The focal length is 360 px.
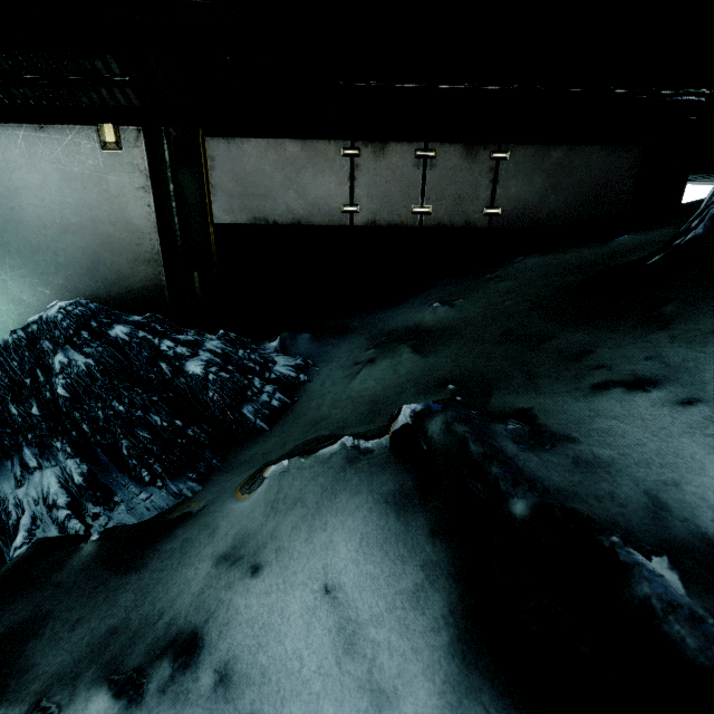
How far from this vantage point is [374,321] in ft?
9.16

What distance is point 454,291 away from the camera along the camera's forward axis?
273 centimetres

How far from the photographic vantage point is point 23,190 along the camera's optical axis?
2600 millimetres

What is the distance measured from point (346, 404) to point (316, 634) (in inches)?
40.2

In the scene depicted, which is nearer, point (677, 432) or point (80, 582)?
point (677, 432)

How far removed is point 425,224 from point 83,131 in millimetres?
2501

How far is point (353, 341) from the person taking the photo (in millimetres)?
2465

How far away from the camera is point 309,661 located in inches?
33.4

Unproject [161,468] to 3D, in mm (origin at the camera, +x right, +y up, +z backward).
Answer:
(-977, -554, -1782)

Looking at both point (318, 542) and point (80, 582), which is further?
point (80, 582)

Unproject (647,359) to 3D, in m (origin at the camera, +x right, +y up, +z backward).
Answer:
(0.95, -0.01, -1.16)

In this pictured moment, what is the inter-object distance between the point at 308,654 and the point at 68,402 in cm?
176

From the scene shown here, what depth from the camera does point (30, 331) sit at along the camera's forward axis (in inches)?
80.2

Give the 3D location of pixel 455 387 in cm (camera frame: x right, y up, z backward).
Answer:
(41, -13, -147)

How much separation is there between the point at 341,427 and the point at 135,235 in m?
2.31

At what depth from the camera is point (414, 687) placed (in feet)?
2.48

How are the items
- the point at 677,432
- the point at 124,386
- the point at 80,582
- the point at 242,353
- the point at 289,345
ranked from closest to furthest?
1. the point at 677,432
2. the point at 80,582
3. the point at 124,386
4. the point at 242,353
5. the point at 289,345

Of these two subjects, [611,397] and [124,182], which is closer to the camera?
[611,397]

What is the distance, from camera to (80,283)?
2.82m

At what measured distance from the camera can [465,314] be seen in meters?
2.27

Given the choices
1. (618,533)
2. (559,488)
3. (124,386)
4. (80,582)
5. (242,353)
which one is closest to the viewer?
(618,533)

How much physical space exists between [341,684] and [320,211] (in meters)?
2.62

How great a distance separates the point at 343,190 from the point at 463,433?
226cm
